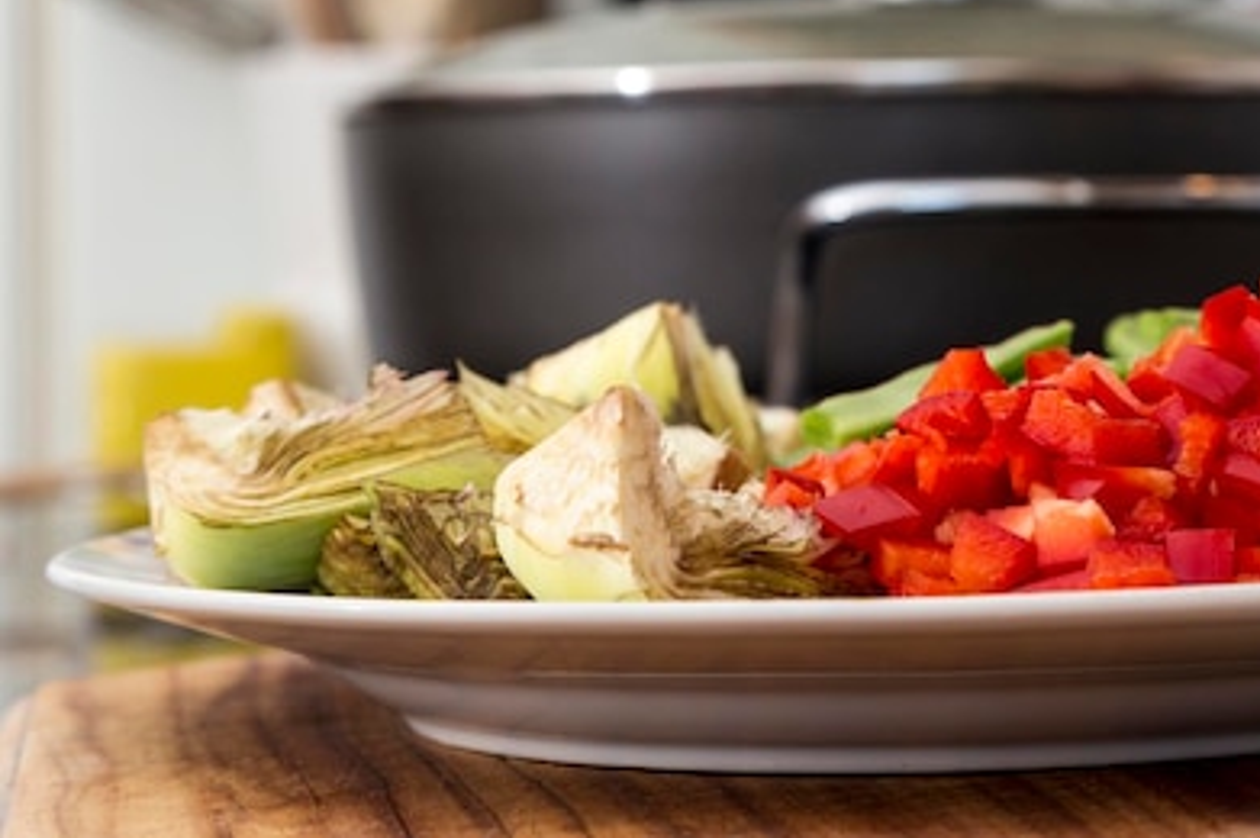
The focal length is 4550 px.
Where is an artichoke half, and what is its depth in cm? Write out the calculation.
Pixel: (307, 472)
Edges: (149, 520), (559, 420)
Apparent size = √((559 − 149)² + (520 − 420)²) = 422 px
Actual size ≈ 6.2 cm
Distance from the camera = focal length × actual size / apparent size = 4550 × 6.2 / 422 = 66.8 cm
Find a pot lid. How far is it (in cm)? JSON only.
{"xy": [958, 30], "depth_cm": 103.7}
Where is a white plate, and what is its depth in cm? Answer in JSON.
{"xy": [990, 662], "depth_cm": 63.2}
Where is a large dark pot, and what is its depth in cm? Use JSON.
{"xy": [945, 169], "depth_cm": 100.8}
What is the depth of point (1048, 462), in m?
0.647
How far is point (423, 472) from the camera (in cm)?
66.4
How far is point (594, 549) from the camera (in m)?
0.632
